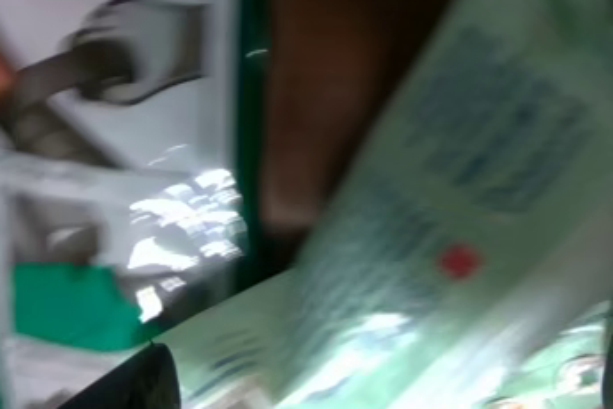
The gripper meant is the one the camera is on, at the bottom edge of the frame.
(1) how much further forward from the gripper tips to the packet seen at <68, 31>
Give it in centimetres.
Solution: Approximately 4.1 centimetres.
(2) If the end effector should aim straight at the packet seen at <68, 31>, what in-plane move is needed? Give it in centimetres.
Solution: 6.1 centimetres left and 5.1 centimetres up.
